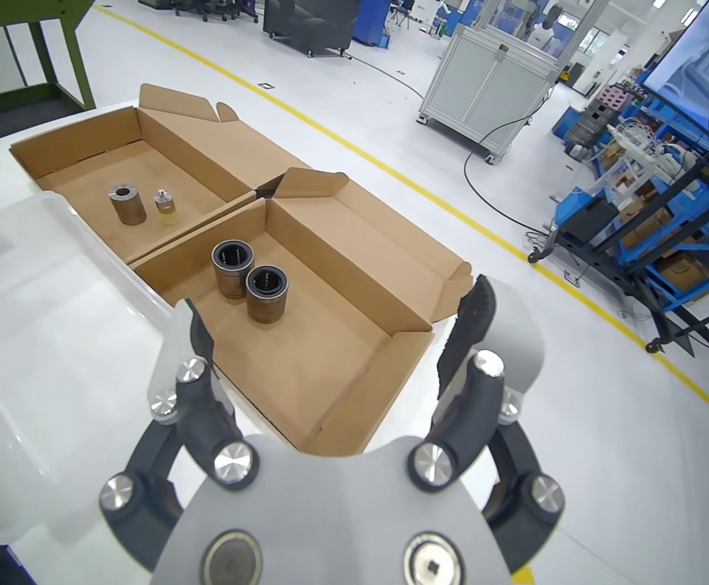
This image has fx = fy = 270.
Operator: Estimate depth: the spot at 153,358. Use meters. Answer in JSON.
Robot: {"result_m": 0.32}
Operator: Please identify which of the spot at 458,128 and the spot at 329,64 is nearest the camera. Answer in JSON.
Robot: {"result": "spot at 458,128"}
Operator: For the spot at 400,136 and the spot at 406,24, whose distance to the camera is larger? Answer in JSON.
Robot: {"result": "spot at 406,24"}
